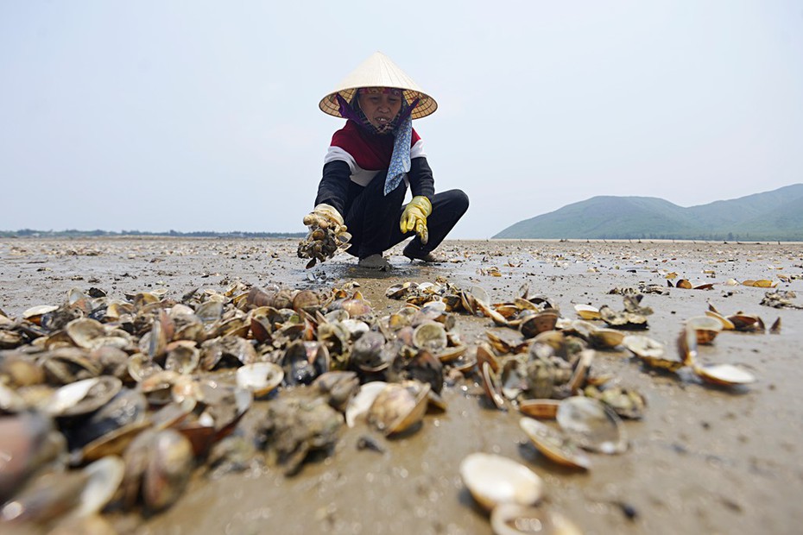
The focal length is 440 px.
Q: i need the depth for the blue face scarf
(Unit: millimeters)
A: 1711 mm
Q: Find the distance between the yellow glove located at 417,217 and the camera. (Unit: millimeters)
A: 1604 mm
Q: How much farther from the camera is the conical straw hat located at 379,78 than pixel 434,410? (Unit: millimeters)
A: 893 mm
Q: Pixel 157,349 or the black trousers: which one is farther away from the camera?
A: the black trousers
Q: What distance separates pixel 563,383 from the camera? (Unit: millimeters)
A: 651 mm
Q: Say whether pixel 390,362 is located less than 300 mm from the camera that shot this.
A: no
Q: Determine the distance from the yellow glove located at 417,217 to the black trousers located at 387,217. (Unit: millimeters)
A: 183 mm
